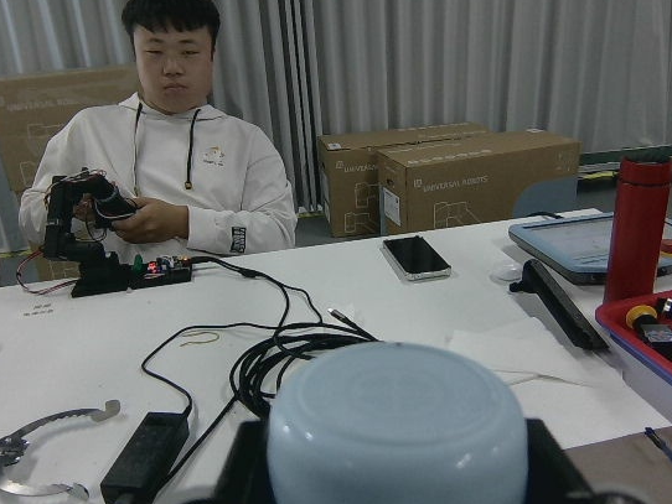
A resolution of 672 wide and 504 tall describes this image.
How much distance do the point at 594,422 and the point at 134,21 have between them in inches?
45.03

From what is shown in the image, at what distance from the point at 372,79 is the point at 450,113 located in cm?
52.6

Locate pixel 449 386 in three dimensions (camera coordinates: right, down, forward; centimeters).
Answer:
(2.6, 3.0, 13.0)

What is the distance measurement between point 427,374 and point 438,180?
2.540 metres

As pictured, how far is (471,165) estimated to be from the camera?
8.632 feet

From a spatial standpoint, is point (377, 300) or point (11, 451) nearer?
point (11, 451)

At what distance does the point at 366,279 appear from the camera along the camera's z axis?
3.181 ft

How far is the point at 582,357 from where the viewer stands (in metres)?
0.725

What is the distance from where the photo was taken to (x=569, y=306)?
0.783 m

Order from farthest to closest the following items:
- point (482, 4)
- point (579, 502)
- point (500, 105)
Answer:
point (500, 105) > point (482, 4) > point (579, 502)

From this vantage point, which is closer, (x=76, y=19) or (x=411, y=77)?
(x=76, y=19)

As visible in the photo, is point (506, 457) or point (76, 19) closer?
point (506, 457)

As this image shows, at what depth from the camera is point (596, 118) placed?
356.3 centimetres

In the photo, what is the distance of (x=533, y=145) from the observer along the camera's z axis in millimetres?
2751

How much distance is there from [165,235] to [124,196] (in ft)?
0.373

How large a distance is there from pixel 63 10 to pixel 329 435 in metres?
3.246

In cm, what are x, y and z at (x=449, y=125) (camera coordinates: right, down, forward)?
(66.4, -74.1, 335.4)

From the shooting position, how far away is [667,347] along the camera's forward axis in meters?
0.680

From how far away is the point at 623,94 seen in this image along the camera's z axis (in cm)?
353.3

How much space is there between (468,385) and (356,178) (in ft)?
9.474

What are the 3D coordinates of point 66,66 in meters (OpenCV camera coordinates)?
(-1.347, -0.930, 2.884)

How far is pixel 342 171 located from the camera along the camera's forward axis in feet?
9.729

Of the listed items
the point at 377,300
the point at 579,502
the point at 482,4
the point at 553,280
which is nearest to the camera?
the point at 579,502
